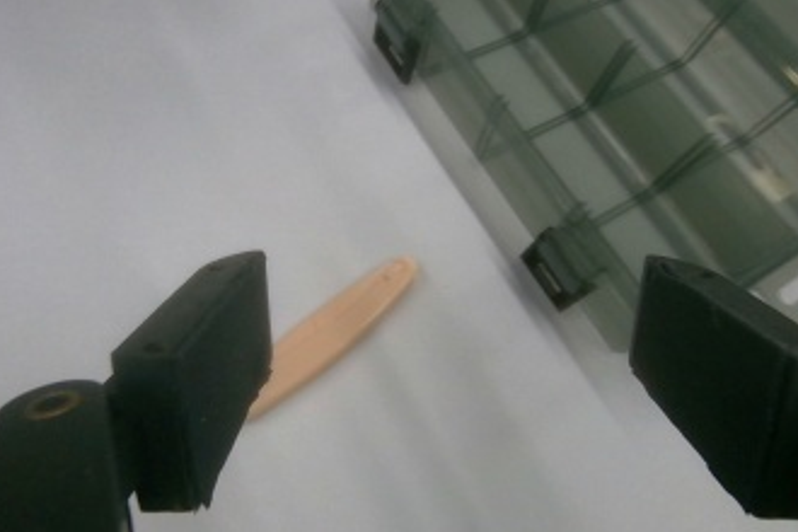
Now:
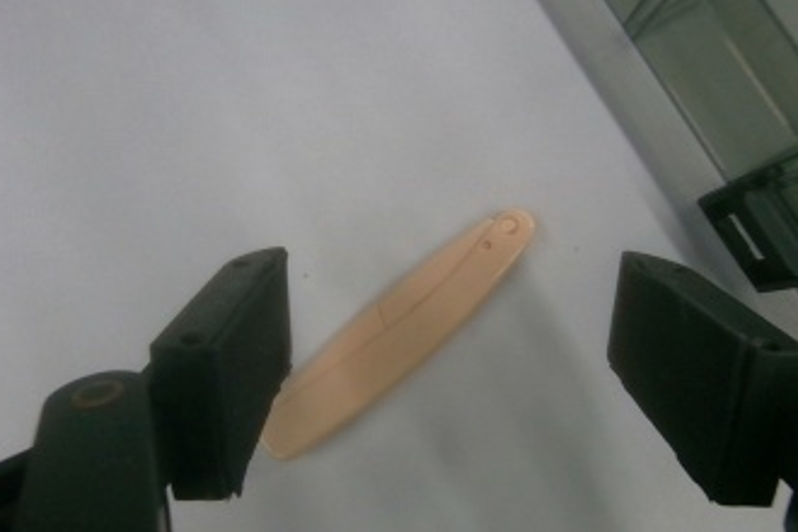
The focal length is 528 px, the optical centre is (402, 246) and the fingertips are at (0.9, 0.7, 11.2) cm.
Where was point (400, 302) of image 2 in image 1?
[328, 315]
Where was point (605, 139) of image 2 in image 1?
[464, 218]
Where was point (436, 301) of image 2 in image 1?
[353, 313]
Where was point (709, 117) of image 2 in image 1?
[522, 205]
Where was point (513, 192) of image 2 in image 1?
[404, 248]
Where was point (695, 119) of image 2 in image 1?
[517, 208]
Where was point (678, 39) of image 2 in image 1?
[506, 162]
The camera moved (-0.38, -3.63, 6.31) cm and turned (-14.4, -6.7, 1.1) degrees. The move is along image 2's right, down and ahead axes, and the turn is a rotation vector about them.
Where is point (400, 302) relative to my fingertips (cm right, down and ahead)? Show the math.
In image 1: (328, 315)
Lens distortion: small
Corrected for the turn = (328, 315) rotated by (14.4, 6.7, -1.1) degrees = (391, 182)
Parallax in y = 182 - 302 = -120 px
Pixels from centre = 182 - 246 = -64 px
Depth = (focal length · move down - pixels from centre · move ahead) / parallax = (528 · (-3.63) - (-64) · 6.31) / (-120) = (-1916.64 - (-403.84)) / (-120) = -1512.8 / (-120) = 12.6 cm
Right of the camera = (x - centre x) · depth / focal length = (400 - 402) · 12.6 / 528 = 0.0 cm
Down from the camera = (y - centre y) · depth / focal length = (302 - 246) · 12.6 / 528 = 1.3 cm
From the fingertips = (right, down, depth) - fingertips = (0.0, 1.3, 12.6) - (0.9, 0.7, 11.2) = (-0.9, 0.6, 1.4) cm
Between the fingers? maybe
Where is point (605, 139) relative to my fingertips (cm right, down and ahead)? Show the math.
In image 1: (464, 218)
Lens distortion: small
Corrected for the turn = (464, 218) rotated by (14.4, 6.7, -1.1) degrees = (531, 76)
Parallax in x = 531 - 605 = -74 px
Pixels from centre = 531 - 402 = 129 px
Depth = (focal length · move right - pixels from centre · move ahead) / parallax = (528 · (-0.38) - 129 · 6.31) / (-74) = (-200.64 - 813.99) / (-74) = -1014.63 / (-74) = 13.7 cm
Right of the camera = (x - centre x) · depth / focal length = (605 - 402) · 13.7 / 528 = 5.3 cm
Down from the camera = (y - centre y) · depth / focal length = (139 - 246) · 13.7 / 528 = -2.8 cm
From the fingertips = (right, down, depth) - fingertips = (5.3, -2.8, 13.7) - (0.9, 0.7, 11.2) = (4.4, -3.5, 2.5) cm
Between the fingers? no
